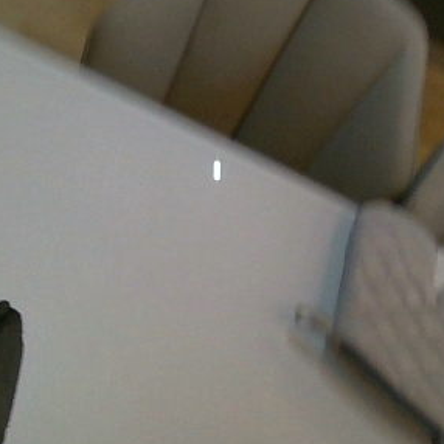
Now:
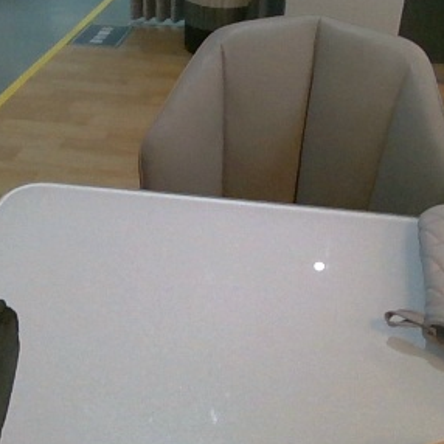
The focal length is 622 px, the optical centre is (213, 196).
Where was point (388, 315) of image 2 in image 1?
[297, 310]
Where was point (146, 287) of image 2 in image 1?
[55, 197]
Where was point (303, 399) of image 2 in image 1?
[187, 381]
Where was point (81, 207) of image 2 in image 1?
[7, 72]
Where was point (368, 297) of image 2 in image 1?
[282, 282]
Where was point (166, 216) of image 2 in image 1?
[100, 117]
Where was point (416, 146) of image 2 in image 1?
[378, 131]
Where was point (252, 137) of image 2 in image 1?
[217, 55]
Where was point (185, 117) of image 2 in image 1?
[155, 8]
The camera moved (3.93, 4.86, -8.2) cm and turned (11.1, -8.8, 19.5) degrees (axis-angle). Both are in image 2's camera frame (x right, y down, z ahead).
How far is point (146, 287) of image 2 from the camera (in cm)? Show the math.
In image 1: (55, 197)
Lens distortion: small
Without the rotation = (55, 197) rotated by (-11.1, 8.8, -19.5) degrees = (179, 353)
Disparity in y = 353 - 287 = 66 px
Pixels from centre = 353 - 196 = 157 px
Depth = (focal length * move down - pixels from centre * move ahead) / disparity = (622 * 4.86 - 157 * (-8.2)) / 66 = (3022.92 - (-1287.4)) / 66 = 4310.32 / 66 = 65.3 cm
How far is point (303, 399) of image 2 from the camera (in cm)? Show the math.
In image 1: (187, 381)
Lens distortion: small
Without the rotation = (187, 381) rotated by (-11.1, 8.8, -19.5) degrees = (374, 504)
Disparity in y = 504 - 399 = 105 px
Pixels from centre = 504 - 196 = 308 px
Depth = (focal length * move down - pixels from centre * move ahead) / disparity = (622 * 4.86 - 308 * (-8.2)) / 105 = (3022.92 - (-2525.6)) / 105 = 5548.52 / 105 = 52.8 cm
